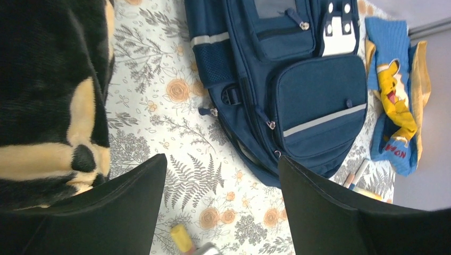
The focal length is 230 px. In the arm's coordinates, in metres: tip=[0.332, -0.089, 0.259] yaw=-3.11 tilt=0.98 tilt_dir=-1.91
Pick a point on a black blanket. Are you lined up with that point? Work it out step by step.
Black blanket: pixel (42, 79)
Where the gripper would land if lowered vertically: (150, 142)
Error right in the image ≈ -0.111 m
Error up in the image ≈ 0.058 m
Image right, in the arm's axes = (cos(yaw), sin(yaw)) = (cos(-3.11), sin(-3.11)) = (-1.000, -0.032)
Image up, in the arm's axes = (-sin(yaw), cos(yaw)) = (0.032, -1.000)
Move = error right × image right + error up × image up = -0.111 × (-1.000, -0.032) + 0.058 × (0.032, -1.000) = (0.113, -0.054) m
Goal = tip + move = (0.332, -0.089) + (0.113, -0.054) = (0.445, -0.143) m
Distance to move = √(0.113² + (-0.054)²) = 0.125 m
Lined up (within 0.02 m)? 0.125 ≥ 0.02, so no
